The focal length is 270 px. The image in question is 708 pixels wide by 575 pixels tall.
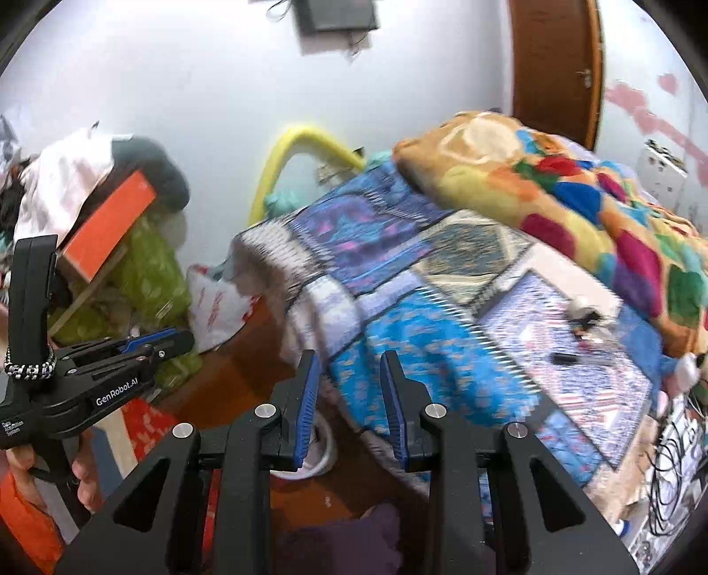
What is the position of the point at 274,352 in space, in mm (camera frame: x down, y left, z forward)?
(215, 257, 943)

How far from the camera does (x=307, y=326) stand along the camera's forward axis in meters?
0.44

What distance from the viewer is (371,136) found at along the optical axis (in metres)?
1.34

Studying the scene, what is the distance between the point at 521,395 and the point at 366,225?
0.40 metres

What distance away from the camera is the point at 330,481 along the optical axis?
628mm

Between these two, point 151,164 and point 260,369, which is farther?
point 260,369

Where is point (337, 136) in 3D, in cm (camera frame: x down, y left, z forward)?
(-79.1, 4.0, 122.6)

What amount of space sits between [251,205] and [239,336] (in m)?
0.59

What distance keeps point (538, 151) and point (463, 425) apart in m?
0.95

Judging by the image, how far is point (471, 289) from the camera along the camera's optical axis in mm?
403

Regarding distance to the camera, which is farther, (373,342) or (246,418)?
(373,342)

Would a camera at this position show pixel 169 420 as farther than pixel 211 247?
No

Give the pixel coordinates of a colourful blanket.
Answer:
[575,189]

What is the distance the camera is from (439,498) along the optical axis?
0.152 feet

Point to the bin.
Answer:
[322, 447]

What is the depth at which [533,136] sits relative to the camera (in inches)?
29.82

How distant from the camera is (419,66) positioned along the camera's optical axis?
1213mm

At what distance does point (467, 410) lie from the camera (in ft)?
1.02

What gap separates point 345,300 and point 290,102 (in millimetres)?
1035

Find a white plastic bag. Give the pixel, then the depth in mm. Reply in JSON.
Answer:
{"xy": [217, 304], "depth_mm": 923}
